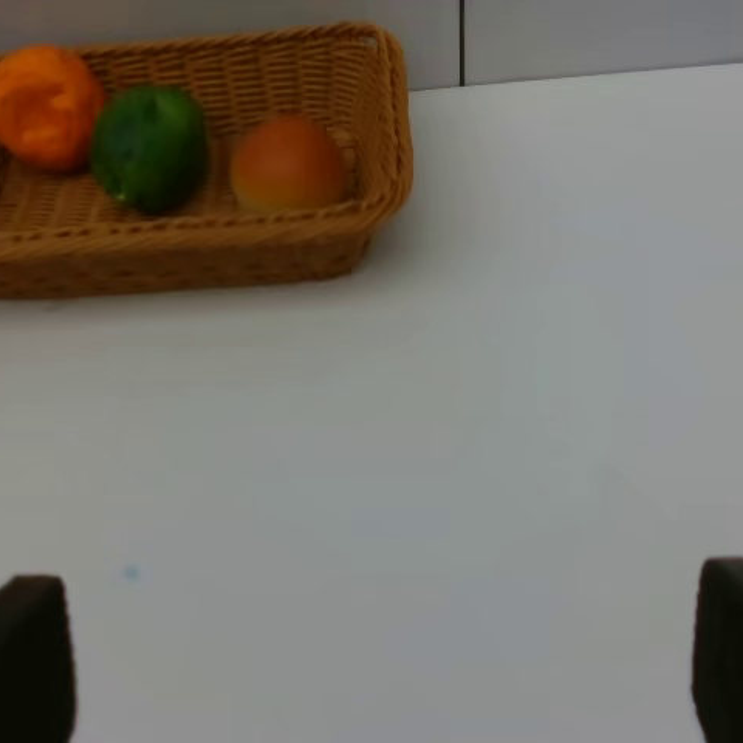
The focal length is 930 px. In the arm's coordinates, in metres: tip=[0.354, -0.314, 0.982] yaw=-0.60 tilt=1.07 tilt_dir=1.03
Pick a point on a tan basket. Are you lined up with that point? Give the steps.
Tan basket: at (19, 232)
Going straight down, the gripper lands: below the image
Error right in the image ≈ -0.195 m
Error up in the image ≈ 0.313 m
Image right, in the arm's axes = (cos(yaw), sin(yaw)) = (cos(-0.60), sin(-0.60)) = (0.825, -0.565)
Image up, in the arm's axes = (-sin(yaw), cos(yaw)) = (0.565, 0.825)
Move = error right × image right + error up × image up = -0.195 × (0.825, -0.565) + 0.313 × (0.565, 0.825) = (0.016, 0.368) m
Goal = tip + move = (0.354, -0.314) + (0.016, 0.368) = (0.370, 0.054) m
Length of the move = √(0.016² + 0.368²) = 0.368 m
Lined up (within 0.02 m)? 0.368 ≥ 0.02, so no
